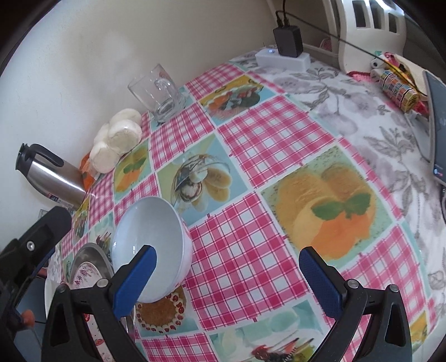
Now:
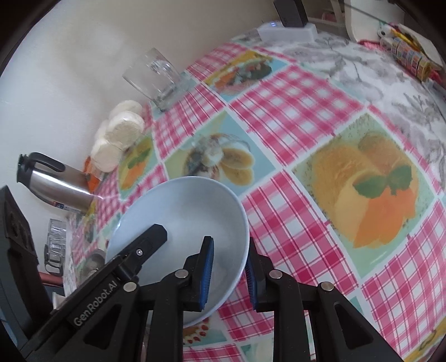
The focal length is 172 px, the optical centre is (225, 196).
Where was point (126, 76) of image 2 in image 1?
[130, 87]
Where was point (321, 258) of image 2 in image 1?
[277, 265]
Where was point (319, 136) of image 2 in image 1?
[289, 165]
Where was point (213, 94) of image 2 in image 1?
[206, 116]
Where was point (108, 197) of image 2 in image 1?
[101, 197]
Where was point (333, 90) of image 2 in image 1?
[310, 123]
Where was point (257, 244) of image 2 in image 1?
[227, 249]
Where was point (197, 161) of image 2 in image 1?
[185, 176]
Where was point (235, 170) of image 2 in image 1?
[216, 188]
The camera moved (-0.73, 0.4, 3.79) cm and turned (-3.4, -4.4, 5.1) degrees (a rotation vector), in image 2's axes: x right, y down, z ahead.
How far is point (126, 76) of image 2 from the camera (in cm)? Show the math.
In image 1: (130, 87)
Lens distortion: too large to triangulate
Depth by eye: about 20.7 cm
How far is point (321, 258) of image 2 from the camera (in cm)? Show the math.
In image 1: (277, 265)
Lens distortion: too large to triangulate
Depth by eye: about 11.3 cm
